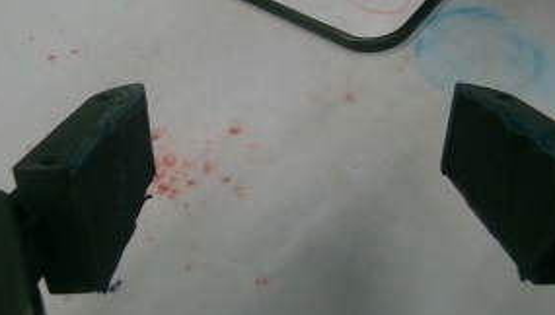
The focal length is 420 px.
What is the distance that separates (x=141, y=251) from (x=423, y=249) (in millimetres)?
91

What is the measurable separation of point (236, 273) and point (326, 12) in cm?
11.6

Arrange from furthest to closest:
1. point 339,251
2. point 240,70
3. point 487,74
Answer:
point 240,70, point 487,74, point 339,251

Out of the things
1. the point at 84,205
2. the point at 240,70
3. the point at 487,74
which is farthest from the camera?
the point at 240,70

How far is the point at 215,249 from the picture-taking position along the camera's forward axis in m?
0.139

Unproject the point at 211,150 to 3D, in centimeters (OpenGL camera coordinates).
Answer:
(-2.5, 0.3, -15.9)

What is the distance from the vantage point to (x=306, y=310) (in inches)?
4.89

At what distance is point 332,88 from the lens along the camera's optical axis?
16.4 centimetres

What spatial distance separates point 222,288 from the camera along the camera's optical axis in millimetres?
132

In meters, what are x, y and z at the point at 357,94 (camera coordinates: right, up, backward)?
(0.030, 0.024, -0.160)

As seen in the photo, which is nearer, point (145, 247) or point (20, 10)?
point (145, 247)

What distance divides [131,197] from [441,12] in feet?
0.478

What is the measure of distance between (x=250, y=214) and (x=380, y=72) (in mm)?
75

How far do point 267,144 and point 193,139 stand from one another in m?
0.030

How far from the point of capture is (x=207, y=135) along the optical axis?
0.163 meters

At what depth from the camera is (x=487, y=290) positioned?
0.119 m

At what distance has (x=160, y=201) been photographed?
15.1 cm

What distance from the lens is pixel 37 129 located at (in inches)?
7.09

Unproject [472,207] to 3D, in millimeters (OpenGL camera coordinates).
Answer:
(45, -11, -99)

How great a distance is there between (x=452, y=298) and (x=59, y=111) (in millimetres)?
169

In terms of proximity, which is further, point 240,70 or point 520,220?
point 240,70

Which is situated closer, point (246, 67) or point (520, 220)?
point (520, 220)

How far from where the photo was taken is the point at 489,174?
0.091 m
